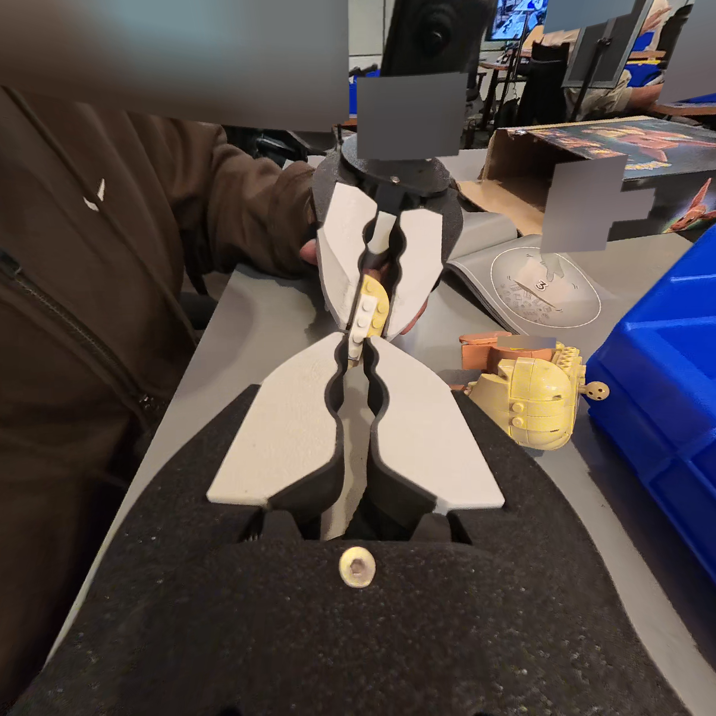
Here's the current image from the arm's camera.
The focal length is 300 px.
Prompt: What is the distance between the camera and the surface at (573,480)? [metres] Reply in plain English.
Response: The estimated depth of the surface at (573,480) from the camera is 0.182 m.

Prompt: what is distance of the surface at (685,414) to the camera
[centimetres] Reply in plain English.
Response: The camera sees the surface at (685,414) at a depth of 13.4 cm.

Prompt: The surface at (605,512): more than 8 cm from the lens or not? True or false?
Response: True.

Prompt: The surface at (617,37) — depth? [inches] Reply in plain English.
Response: The camera is separated from the surface at (617,37) by 51.7 in.

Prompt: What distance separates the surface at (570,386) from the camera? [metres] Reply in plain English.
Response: In camera coordinates, the surface at (570,386) has a depth of 0.147 m.

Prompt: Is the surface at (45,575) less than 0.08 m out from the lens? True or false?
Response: False.

